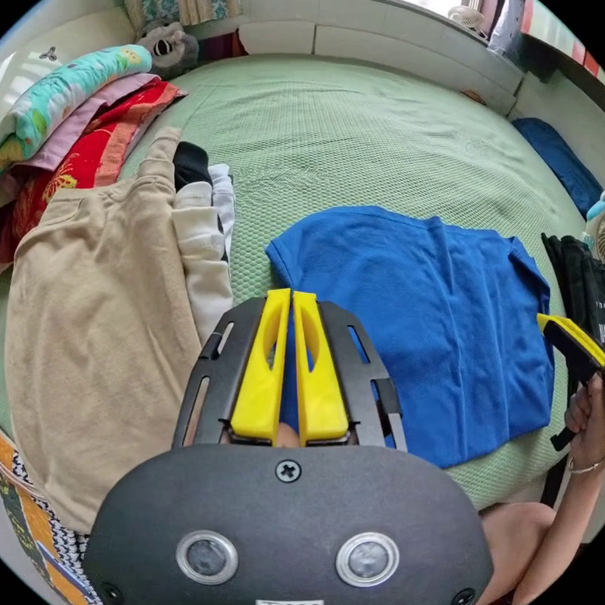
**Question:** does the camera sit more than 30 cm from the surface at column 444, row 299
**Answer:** no

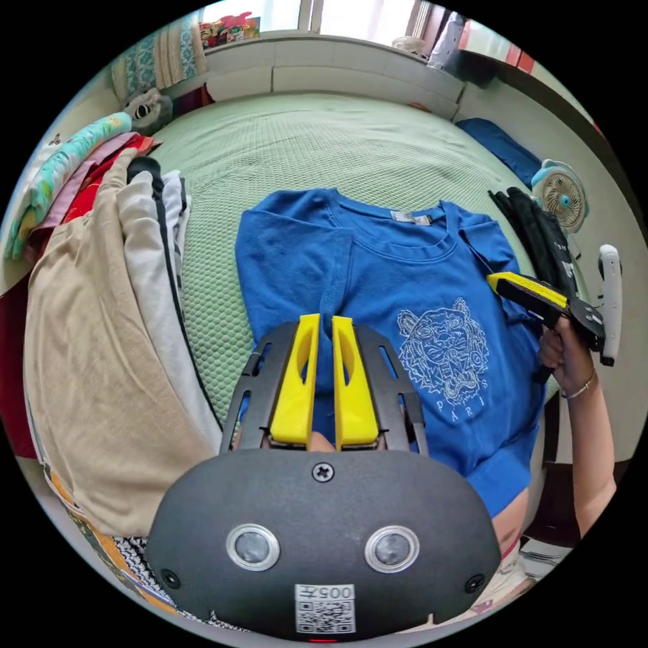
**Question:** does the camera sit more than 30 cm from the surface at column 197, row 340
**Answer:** no

